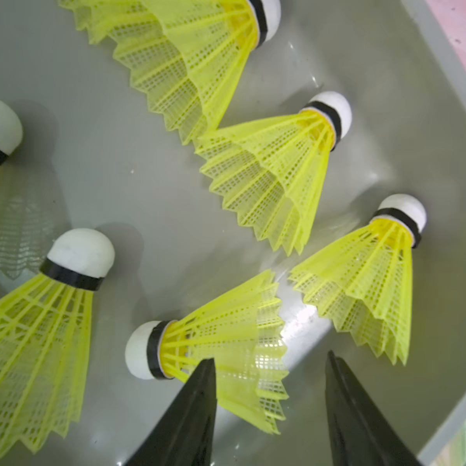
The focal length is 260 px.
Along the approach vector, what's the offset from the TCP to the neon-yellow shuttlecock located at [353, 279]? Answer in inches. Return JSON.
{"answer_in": 1.1}
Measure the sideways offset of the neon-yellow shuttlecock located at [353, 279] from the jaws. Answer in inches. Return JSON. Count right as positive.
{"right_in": 1.4}
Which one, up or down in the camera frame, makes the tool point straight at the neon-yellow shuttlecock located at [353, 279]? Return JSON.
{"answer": "up"}
